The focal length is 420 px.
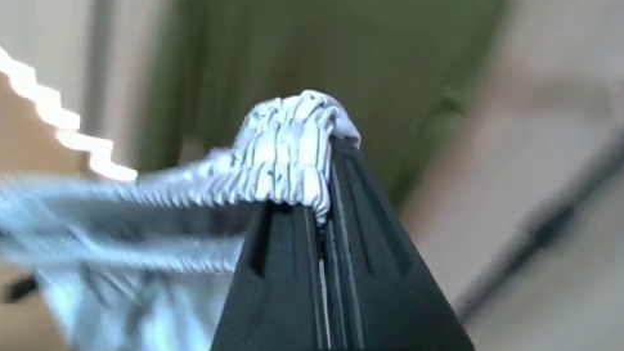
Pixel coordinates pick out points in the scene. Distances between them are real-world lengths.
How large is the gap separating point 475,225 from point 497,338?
0.843 feet

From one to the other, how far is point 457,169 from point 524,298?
27.7cm

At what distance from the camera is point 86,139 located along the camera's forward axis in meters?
1.207

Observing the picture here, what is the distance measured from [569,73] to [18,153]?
140.7 centimetres

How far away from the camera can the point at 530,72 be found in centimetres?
61.7

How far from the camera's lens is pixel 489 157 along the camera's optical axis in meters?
0.699

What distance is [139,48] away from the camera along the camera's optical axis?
95.1cm

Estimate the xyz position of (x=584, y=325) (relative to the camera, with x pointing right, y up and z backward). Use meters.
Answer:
(0.470, -0.260, -0.754)

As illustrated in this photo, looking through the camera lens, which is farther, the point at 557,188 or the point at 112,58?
the point at 112,58

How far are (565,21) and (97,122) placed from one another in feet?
3.632

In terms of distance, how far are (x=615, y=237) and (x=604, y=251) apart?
0.101ft

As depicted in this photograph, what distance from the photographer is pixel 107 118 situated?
3.625 ft

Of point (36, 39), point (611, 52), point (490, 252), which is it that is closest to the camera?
point (611, 52)

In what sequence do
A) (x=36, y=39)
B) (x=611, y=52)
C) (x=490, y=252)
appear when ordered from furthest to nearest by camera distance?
(x=36, y=39)
(x=490, y=252)
(x=611, y=52)

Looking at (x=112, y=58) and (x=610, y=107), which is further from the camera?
(x=112, y=58)

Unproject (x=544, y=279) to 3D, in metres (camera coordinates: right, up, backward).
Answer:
(0.402, -0.180, -0.750)

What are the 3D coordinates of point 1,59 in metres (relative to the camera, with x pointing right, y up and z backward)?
(-0.987, 0.369, -1.236)

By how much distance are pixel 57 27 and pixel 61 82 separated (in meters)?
0.171

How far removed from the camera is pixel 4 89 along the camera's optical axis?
132.5 centimetres

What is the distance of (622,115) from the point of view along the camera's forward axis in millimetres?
590

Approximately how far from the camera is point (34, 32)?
1094 mm

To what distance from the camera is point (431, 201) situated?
0.787m
